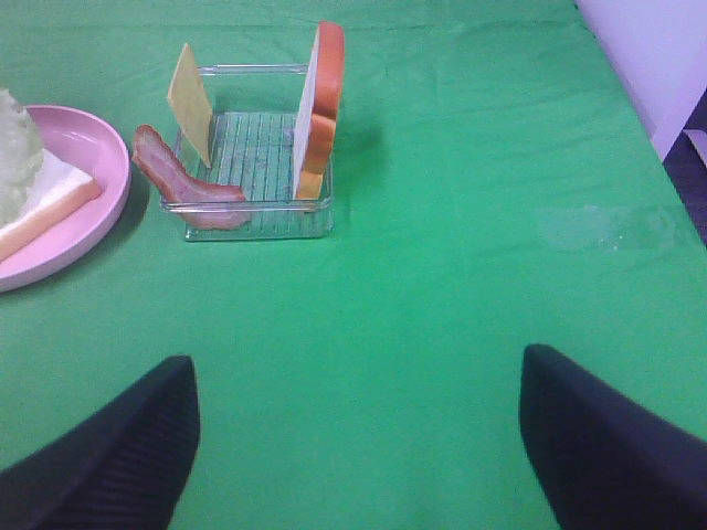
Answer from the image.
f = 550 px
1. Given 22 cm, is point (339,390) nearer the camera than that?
Nope
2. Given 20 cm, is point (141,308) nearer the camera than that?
Nope
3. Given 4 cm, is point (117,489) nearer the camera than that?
Nope
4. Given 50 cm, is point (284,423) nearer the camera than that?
Yep
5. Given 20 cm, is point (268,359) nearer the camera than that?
Nope
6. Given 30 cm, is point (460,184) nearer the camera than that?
Nope
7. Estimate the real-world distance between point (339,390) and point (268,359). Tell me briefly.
Straight line: 5.6 cm.
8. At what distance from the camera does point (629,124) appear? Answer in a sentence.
Its depth is about 56.8 cm.
